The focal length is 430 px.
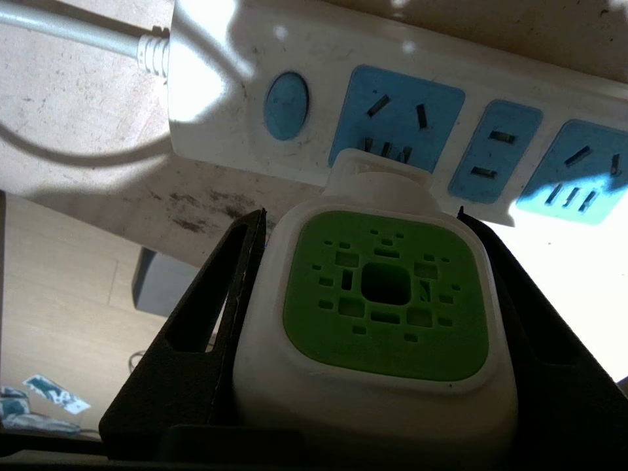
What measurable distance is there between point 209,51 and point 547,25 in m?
0.110

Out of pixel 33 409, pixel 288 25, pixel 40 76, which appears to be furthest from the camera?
pixel 33 409

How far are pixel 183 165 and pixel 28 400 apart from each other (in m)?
1.705

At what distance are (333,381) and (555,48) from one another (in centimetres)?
13.7

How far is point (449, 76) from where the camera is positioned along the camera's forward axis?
0.410 ft

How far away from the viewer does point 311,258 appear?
9.1 cm

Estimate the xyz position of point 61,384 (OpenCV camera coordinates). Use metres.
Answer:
(-0.867, 0.514, 1.441)

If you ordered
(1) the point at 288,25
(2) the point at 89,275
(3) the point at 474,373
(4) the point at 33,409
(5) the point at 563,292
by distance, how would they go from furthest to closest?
(4) the point at 33,409
(2) the point at 89,275
(5) the point at 563,292
(1) the point at 288,25
(3) the point at 474,373

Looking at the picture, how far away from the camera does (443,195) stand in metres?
0.147

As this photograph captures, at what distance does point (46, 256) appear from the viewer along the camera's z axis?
1106 mm

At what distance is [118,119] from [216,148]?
0.169 ft

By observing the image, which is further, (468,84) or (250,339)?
(468,84)

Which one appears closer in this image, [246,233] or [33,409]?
[246,233]

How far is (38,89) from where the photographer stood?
15.8cm

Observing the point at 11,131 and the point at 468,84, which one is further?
the point at 11,131

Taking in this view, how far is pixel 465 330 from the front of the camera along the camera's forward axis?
0.081m

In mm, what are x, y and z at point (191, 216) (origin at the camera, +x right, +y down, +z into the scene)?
(-54, -8, 188)

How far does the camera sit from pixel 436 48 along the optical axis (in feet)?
0.403

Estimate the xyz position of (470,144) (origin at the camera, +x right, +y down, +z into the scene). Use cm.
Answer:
(5.1, -2.9, 13.6)

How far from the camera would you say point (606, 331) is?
22.4 cm

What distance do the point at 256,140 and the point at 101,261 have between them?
1.110 metres

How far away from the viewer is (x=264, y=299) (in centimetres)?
8.6

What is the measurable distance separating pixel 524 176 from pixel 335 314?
0.096 metres
